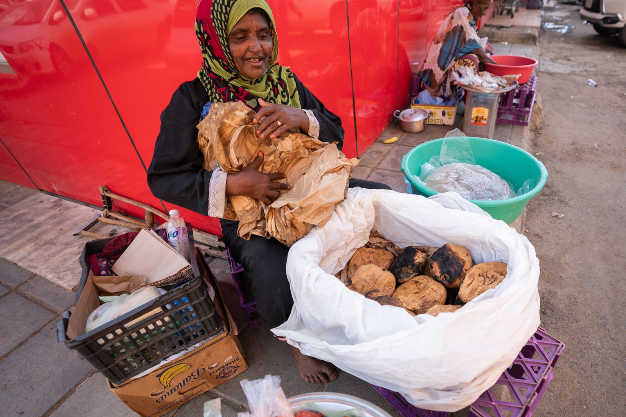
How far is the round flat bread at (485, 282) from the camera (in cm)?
138.6
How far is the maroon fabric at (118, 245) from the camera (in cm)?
186.3
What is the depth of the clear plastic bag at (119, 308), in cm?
147.0
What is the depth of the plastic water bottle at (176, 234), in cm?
189.2
